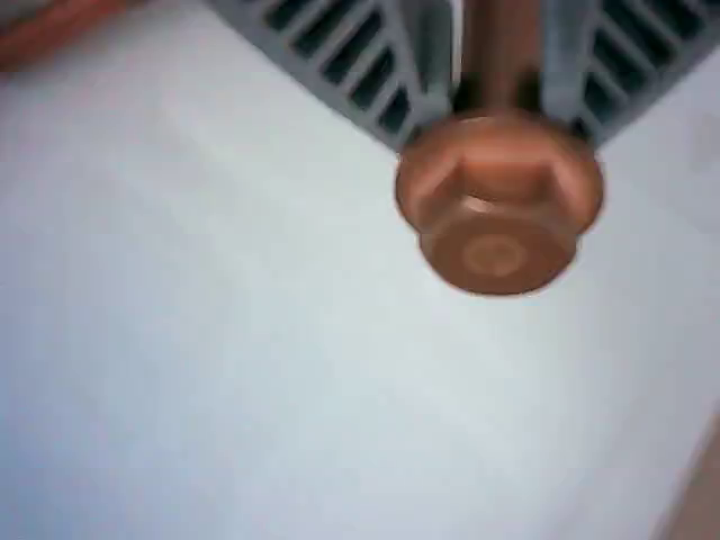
- Range to the spot at pixel (560, 291) (mm)? A rough figure will do. Tell me briefly.
- Depth: 214mm.
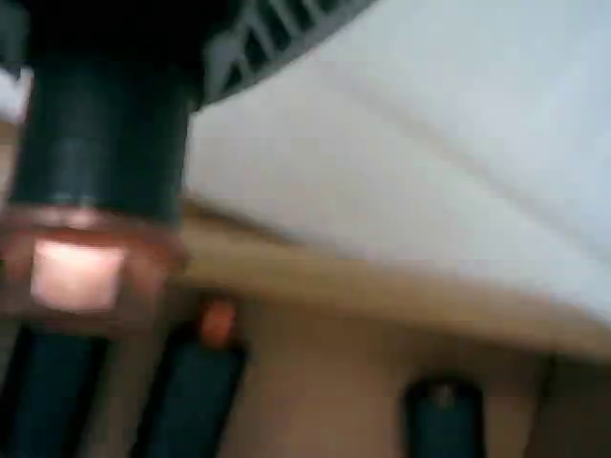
- Range to the spot at pixel (396, 420) (mm)? A rough figure will do. Tell me briefly.
- Depth: 207mm.
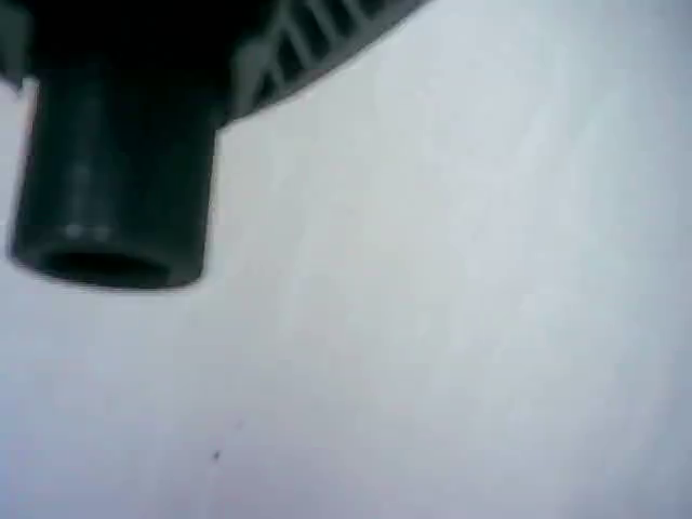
- Range to the spot at pixel (351, 74) (mm)? A rough figure will do. Tell me briefly.
- Depth: 307mm.
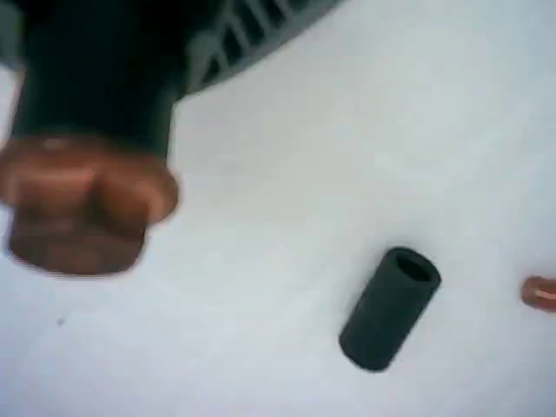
- Range to the spot at pixel (60, 210) (mm)? A rough figure will do. Tell me briefly.
- Depth: 58mm.
